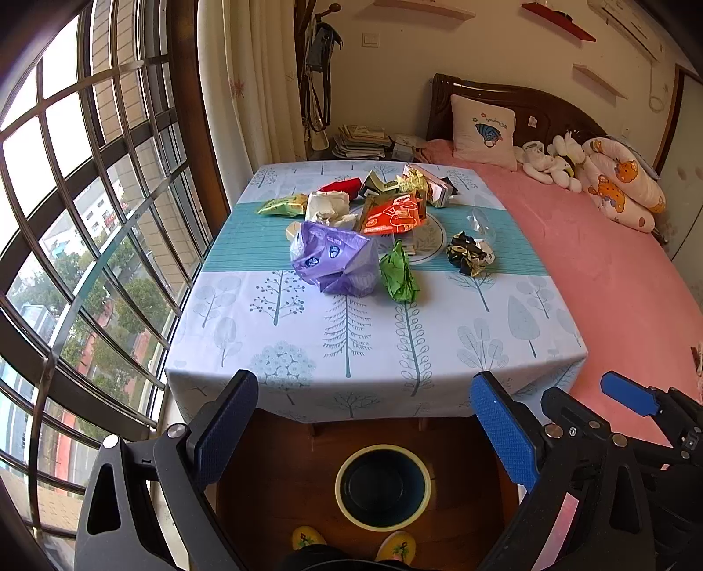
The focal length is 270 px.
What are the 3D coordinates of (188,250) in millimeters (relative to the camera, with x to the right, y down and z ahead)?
(-645, -174, 828)

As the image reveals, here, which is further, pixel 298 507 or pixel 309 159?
pixel 309 159

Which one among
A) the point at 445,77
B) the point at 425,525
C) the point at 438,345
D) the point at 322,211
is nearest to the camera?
the point at 438,345

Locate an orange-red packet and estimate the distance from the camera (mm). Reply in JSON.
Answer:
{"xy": [396, 215], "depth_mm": 441}

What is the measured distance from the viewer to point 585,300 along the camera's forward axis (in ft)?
2.026

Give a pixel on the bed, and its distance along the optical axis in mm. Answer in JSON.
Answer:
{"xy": [593, 264], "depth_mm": 739}

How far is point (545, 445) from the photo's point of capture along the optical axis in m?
0.063

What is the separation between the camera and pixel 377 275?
38.3 centimetres

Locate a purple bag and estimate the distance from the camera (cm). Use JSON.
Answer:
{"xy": [336, 259], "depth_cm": 34.9}

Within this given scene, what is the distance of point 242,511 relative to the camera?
0.627 meters

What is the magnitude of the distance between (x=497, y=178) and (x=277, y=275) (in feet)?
3.646

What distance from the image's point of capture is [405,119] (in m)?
1.355

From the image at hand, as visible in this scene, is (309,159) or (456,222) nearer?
(456,222)

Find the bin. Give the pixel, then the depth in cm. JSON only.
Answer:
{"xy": [382, 525], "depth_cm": 50.5}

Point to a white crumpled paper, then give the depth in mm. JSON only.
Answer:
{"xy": [327, 207], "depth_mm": 466}

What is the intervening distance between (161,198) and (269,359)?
2.356 feet

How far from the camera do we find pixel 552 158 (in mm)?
1180

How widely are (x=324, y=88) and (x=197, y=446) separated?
4.695ft

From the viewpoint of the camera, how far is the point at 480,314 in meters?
0.390

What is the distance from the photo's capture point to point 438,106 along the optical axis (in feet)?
3.949

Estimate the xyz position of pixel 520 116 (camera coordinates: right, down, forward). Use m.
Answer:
(0.936, -1.093, 1.159)

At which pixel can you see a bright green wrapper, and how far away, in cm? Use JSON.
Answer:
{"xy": [399, 275], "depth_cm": 36.9}

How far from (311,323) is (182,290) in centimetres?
69.3
